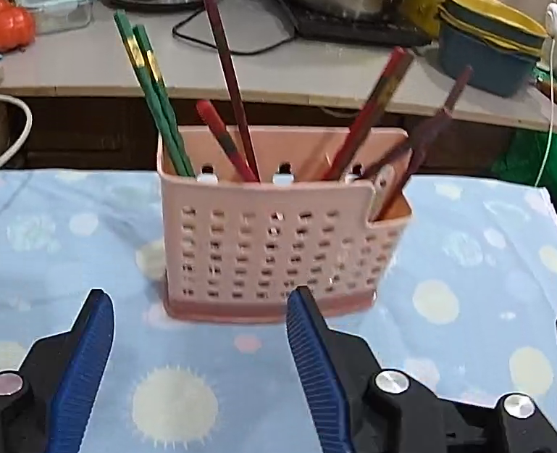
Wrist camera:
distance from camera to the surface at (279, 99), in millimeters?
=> 605 millimeters
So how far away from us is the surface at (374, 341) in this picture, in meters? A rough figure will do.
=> 0.36 meters
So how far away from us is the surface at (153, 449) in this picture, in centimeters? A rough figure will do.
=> 27 centimeters
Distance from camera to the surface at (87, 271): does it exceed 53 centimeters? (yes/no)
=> no
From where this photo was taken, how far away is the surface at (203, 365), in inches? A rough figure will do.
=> 13 inches
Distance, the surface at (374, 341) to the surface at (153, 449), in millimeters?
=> 195 millimeters
